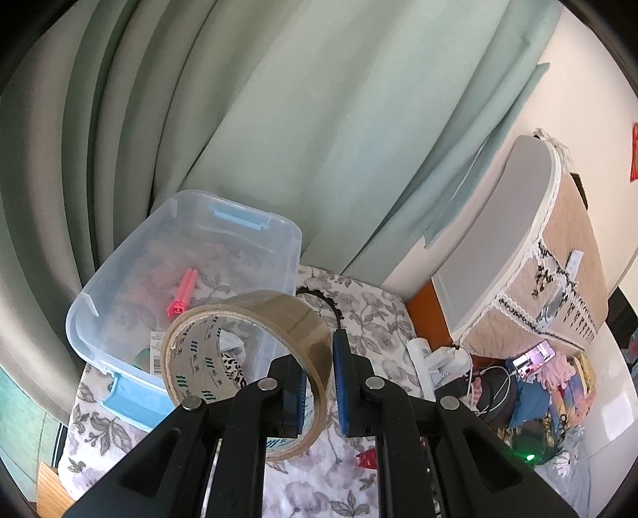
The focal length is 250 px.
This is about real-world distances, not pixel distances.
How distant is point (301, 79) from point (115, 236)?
1.408ft

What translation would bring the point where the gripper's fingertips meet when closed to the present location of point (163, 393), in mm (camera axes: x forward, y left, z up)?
(23, 123, -63)

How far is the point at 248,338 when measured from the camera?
0.357 metres

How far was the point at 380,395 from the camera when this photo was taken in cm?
7.3

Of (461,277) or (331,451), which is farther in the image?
(461,277)

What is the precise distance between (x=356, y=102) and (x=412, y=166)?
0.492ft

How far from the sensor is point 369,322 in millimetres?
543

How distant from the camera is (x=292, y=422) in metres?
0.067

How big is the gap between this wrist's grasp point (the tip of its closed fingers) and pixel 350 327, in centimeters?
39.0

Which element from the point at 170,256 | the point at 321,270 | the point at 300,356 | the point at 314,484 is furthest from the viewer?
the point at 321,270

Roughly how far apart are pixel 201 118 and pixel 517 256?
2.046 ft

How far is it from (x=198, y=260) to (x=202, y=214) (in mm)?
132

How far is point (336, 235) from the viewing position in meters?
0.507

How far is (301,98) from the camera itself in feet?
0.970

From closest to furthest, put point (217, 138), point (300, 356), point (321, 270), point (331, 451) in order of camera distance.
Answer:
1. point (300, 356)
2. point (331, 451)
3. point (217, 138)
4. point (321, 270)

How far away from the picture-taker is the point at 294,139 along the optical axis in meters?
0.351

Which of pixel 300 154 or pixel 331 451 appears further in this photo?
pixel 300 154

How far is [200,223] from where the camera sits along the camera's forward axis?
1.240ft

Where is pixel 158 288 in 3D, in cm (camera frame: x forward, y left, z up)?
(37.8, 28.5, -2.8)

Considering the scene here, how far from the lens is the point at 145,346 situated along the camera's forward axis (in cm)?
29.7

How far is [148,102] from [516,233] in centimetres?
69.6

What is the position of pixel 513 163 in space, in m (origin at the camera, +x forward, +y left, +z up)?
(0.379, -0.443, 0.248)

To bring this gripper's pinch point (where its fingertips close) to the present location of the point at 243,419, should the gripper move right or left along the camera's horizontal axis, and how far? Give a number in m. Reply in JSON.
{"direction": "left", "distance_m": 0.022}

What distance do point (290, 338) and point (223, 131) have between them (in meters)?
0.366

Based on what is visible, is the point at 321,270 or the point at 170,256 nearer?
the point at 170,256

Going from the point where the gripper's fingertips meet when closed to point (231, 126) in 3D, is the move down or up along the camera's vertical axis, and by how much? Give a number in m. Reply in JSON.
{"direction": "up", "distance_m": 0.263}

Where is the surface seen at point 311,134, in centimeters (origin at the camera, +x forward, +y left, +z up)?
(35.1, 0.8, 22.3)
